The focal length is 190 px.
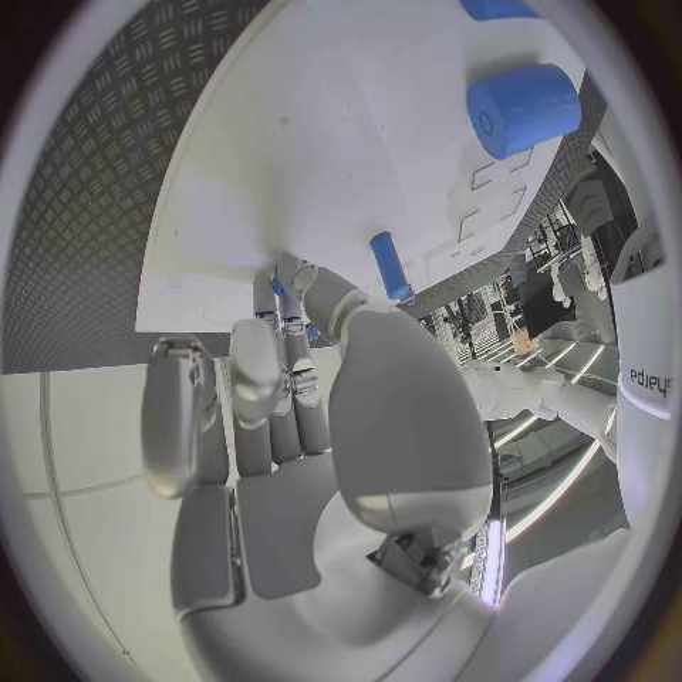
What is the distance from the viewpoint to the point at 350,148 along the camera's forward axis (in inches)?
3.15

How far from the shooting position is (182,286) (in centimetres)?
12.0

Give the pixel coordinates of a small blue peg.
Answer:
[277,289]

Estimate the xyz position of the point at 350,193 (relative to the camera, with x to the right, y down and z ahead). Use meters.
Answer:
(0.010, -0.074, 0.108)

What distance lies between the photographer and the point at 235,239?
107mm

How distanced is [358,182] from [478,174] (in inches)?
3.45

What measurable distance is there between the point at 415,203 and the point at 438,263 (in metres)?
0.130

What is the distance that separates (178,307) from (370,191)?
0.176 meters

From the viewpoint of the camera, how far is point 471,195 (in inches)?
4.21

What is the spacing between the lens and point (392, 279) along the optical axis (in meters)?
0.125

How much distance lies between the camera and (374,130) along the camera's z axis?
0.238 ft

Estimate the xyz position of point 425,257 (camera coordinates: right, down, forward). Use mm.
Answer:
(111, -80, 208)

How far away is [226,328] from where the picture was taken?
0.217m

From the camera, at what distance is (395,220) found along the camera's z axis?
14.1cm

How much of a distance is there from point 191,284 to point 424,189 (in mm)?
186

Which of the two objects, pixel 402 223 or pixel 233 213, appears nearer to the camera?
pixel 233 213

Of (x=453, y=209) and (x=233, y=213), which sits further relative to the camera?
(x=453, y=209)
